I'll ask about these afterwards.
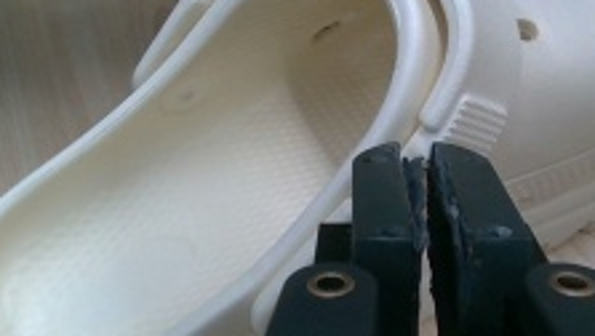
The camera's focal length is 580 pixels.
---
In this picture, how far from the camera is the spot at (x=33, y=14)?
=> 304 mm
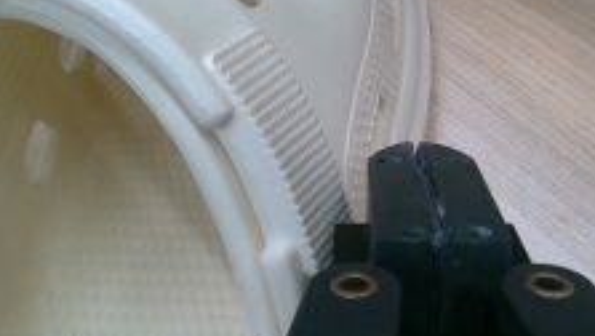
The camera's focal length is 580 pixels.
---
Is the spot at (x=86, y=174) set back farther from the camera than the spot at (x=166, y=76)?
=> yes
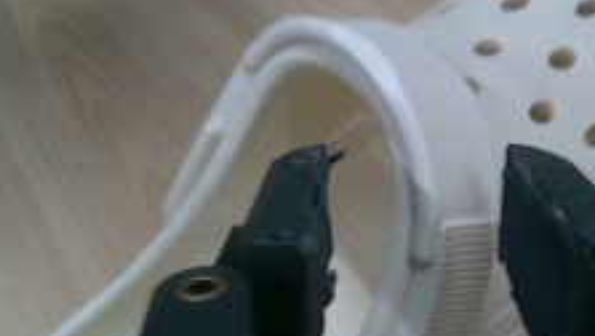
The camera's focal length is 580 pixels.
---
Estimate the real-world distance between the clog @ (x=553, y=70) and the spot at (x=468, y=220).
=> 83 mm
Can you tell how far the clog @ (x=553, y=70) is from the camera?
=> 166 mm
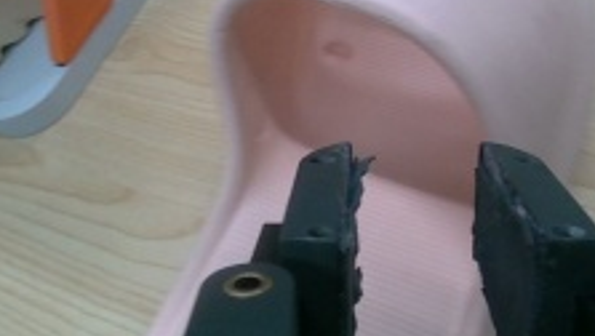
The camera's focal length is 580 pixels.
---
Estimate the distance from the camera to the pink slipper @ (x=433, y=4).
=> 128 mm
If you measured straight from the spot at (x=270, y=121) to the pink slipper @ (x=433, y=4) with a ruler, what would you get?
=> 72 mm
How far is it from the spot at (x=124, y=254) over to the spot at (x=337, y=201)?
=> 142 mm
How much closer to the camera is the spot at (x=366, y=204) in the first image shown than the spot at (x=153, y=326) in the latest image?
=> 106 mm
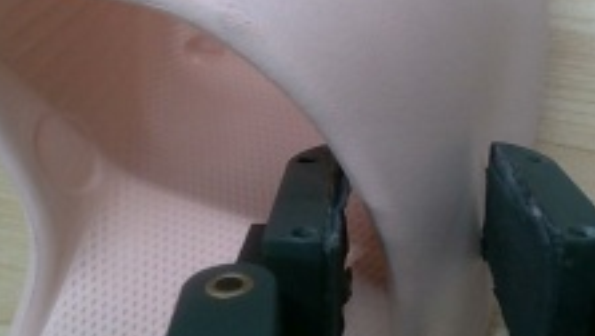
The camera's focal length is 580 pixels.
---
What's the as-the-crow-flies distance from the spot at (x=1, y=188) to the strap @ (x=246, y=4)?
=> 149 mm
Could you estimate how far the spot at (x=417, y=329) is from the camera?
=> 80 mm
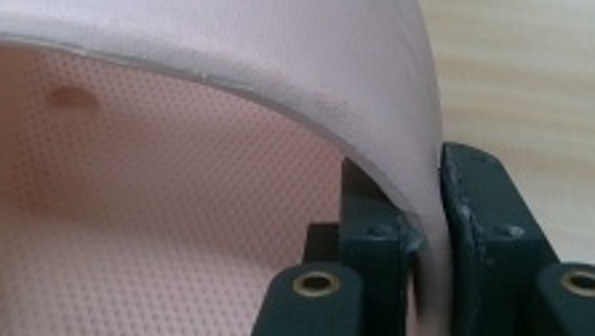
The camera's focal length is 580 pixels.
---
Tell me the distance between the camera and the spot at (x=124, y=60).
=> 76 mm
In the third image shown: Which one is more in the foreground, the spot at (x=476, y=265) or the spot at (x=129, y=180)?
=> the spot at (x=476, y=265)
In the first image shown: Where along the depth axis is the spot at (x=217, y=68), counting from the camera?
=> 179 mm
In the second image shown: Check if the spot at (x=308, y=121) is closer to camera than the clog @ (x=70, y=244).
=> yes
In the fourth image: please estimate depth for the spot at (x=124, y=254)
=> 210 mm
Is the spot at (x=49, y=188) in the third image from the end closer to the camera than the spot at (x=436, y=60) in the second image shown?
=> no
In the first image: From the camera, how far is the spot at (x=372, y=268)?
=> 75 mm
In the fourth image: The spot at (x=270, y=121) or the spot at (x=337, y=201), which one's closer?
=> the spot at (x=337, y=201)
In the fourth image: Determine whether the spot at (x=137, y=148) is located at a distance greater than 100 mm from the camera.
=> yes
